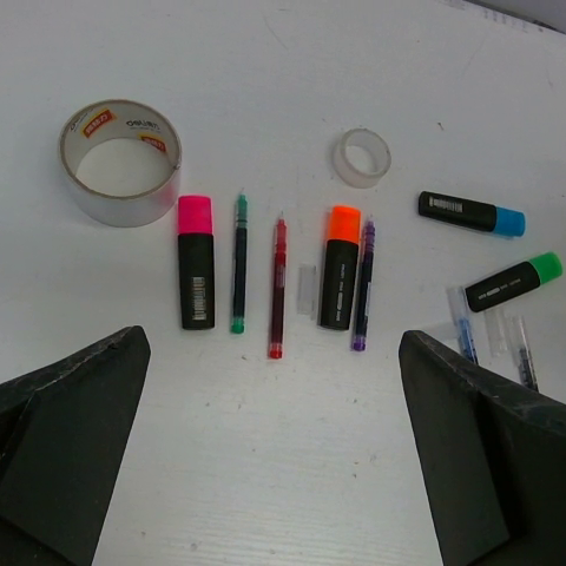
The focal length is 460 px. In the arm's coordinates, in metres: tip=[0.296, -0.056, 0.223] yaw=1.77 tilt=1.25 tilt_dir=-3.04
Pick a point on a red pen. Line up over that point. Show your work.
Red pen: at (280, 254)
Spot straight below the gripper: (203, 403)
Offset right in the image ~ 0.051 m
Offset up in the image ~ 0.118 m
Image right, in the arm's axes = (cos(yaw), sin(yaw)) = (cos(1.77), sin(1.77)) = (-0.198, 0.980)
Image up, in the arm's axes = (-sin(yaw), cos(yaw)) = (-0.980, -0.198)
Move = offset right * image right + offset up * image up = 0.051 * (-0.198, 0.980) + 0.118 * (-0.980, -0.198) = (-0.126, 0.027) m
Goal = tip + move = (0.296, -0.056) + (-0.126, 0.027) = (0.170, -0.029) m
Distance to move = sqrt((-0.126)**2 + 0.027**2) = 0.129 m
Lined up before the move (within 0.02 m)? 0.129 >= 0.02, so no
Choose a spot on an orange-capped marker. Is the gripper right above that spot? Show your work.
Orange-capped marker: at (342, 244)
Spot straight below the gripper: (203, 403)
Offset right in the image ~ 0.101 m
Offset up in the image ~ 0.128 m
Image right, in the arm's axes = (cos(yaw), sin(yaw)) = (cos(1.77), sin(1.77)) = (-0.198, 0.980)
Image up, in the arm's axes = (-sin(yaw), cos(yaw)) = (-0.980, -0.198)
Move = offset right * image right + offset up * image up = 0.101 * (-0.198, 0.980) + 0.128 * (-0.980, -0.198) = (-0.145, 0.074) m
Goal = tip + move = (0.296, -0.056) + (-0.145, 0.074) = (0.151, 0.018) m
Distance to move = sqrt((-0.145)**2 + 0.074**2) = 0.163 m
Lined up (within 0.02 m)? 0.163 >= 0.02, so no
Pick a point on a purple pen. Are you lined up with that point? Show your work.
Purple pen: at (369, 232)
Spot straight below the gripper: (203, 403)
Offset right in the image ~ 0.131 m
Offset up in the image ~ 0.147 m
Image right, in the arm's axes = (cos(yaw), sin(yaw)) = (cos(1.77), sin(1.77)) = (-0.198, 0.980)
Image up, in the arm's axes = (-sin(yaw), cos(yaw)) = (-0.980, -0.198)
Move = offset right * image right + offset up * image up = 0.131 * (-0.198, 0.980) + 0.147 * (-0.980, -0.198) = (-0.170, 0.099) m
Goal = tip + move = (0.296, -0.056) + (-0.170, 0.099) = (0.126, 0.043) m
Distance to move = sqrt((-0.170)**2 + 0.099**2) = 0.197 m
Lined up (within 0.02 m)? 0.197 >= 0.02, so no
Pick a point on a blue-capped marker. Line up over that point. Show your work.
Blue-capped marker: at (458, 211)
Spot straight below the gripper: (203, 403)
Offset right in the image ~ 0.216 m
Offset up in the image ~ 0.176 m
Image right, in the arm's axes = (cos(yaw), sin(yaw)) = (cos(1.77), sin(1.77)) = (-0.198, 0.980)
Image up, in the arm's axes = (-sin(yaw), cos(yaw)) = (-0.980, -0.198)
Move = offset right * image right + offset up * image up = 0.216 * (-0.198, 0.980) + 0.176 * (-0.980, -0.198) = (-0.215, 0.177) m
Goal = tip + move = (0.296, -0.056) + (-0.215, 0.177) = (0.081, 0.121) m
Distance to move = sqrt((-0.215)**2 + 0.177**2) = 0.278 m
Lined up before the move (within 0.02 m)? 0.278 >= 0.02, so no
